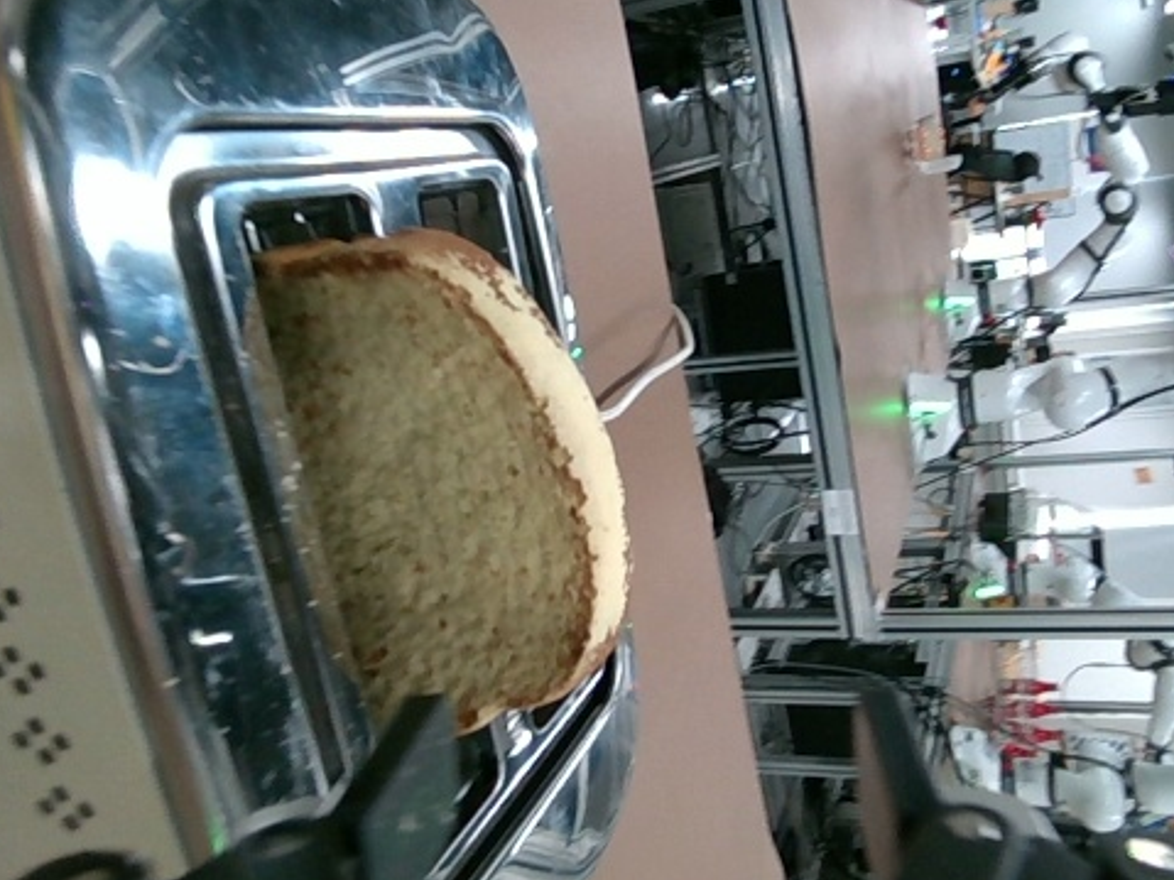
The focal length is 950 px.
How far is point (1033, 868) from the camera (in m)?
0.109
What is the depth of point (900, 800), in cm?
11.9
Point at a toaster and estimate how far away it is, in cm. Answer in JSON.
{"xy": [150, 280], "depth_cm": 14.5}
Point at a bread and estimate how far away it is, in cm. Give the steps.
Position in the image: (432, 476)
Edges: (407, 232), (505, 713)
Apparent size = sqrt((505 - 407)**2 + (713 - 232)**2) = 491 px
True size ~ 9.7 cm
Depth = focal length * true size / apparent size = 950 * 9.7 / 491 = 18.8 cm
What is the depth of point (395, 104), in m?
0.202
